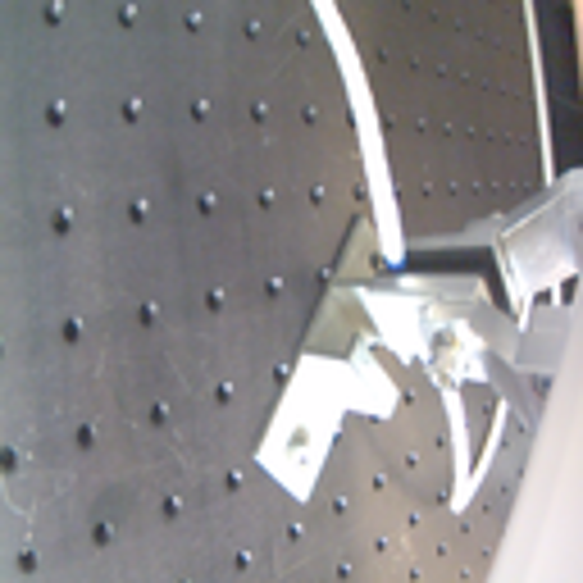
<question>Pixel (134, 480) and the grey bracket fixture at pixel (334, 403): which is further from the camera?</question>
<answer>The grey bracket fixture at pixel (334, 403) sits farther back.</answer>
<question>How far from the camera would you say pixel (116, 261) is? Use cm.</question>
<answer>Roughly 14.4 cm from the viewpoint.</answer>
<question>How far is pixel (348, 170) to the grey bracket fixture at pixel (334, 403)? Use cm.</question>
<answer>About 7.5 cm apart.</answer>
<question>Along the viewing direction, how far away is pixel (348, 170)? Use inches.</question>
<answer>Looks like 8.1 in.</answer>
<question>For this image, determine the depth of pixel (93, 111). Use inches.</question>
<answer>Its depth is about 5.5 in.</answer>
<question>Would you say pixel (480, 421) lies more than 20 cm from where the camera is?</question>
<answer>yes</answer>
